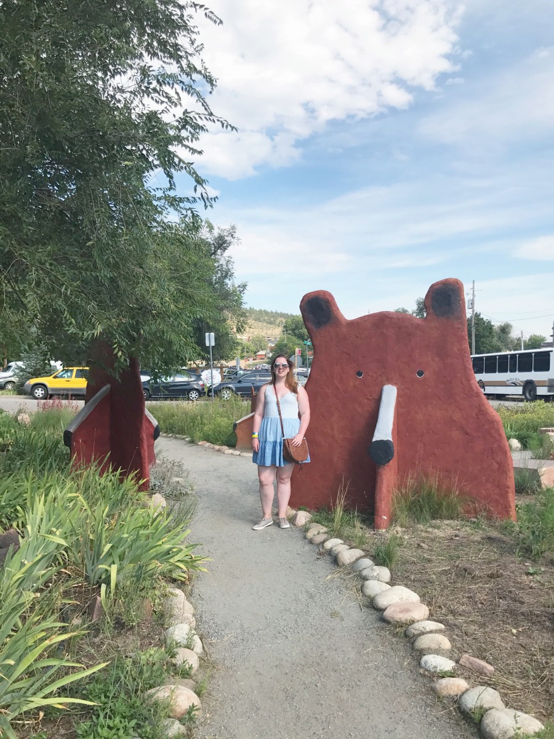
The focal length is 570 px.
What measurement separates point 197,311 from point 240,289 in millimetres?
24181

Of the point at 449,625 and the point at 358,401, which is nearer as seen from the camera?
the point at 449,625

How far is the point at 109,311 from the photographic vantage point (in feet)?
13.9

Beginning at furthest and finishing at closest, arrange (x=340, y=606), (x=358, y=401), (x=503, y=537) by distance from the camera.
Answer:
(x=358, y=401)
(x=503, y=537)
(x=340, y=606)

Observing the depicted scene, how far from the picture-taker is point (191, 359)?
5.34 metres

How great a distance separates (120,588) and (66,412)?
28.8 ft

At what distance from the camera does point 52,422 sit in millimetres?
10820

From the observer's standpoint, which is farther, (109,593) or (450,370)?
(450,370)

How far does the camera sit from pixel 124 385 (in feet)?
20.5

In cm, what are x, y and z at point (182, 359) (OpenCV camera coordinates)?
(-89, -9, 539)

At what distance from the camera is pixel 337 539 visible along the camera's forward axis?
494cm

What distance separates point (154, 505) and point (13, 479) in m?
1.34

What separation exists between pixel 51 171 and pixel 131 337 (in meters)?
1.50

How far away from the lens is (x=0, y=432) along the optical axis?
8.88 meters

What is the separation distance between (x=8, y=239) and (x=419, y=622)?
3453 millimetres

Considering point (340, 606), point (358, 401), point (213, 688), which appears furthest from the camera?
point (358, 401)

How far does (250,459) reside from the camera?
31.8 feet

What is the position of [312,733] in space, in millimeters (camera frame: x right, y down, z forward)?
(161, 1658, 2605)

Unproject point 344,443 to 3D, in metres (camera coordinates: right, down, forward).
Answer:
(0.69, 0.75, 5.85)

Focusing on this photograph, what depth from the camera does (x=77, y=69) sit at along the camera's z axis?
4301mm

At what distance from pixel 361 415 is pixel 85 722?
12.7 ft

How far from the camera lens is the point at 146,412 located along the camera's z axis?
22.4 ft

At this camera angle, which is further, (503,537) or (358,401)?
(358,401)
